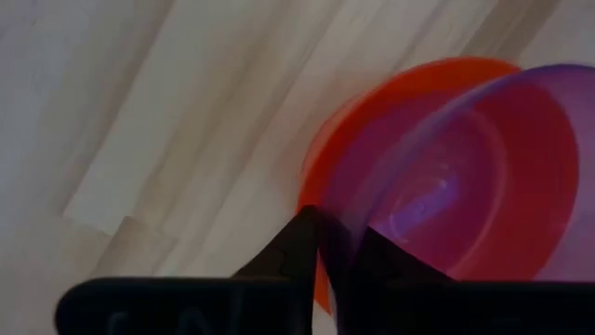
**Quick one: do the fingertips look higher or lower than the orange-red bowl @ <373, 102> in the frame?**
The fingertips are lower in the frame.

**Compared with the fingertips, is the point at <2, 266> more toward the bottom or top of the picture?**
The point at <2, 266> is nearer the bottom of the picture than the fingertips.

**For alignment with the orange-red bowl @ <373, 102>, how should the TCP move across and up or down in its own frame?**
It's 1.9 cm to the right and 4.0 cm up.

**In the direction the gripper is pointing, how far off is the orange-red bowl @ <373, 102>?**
2.3 cm along the approach axis.

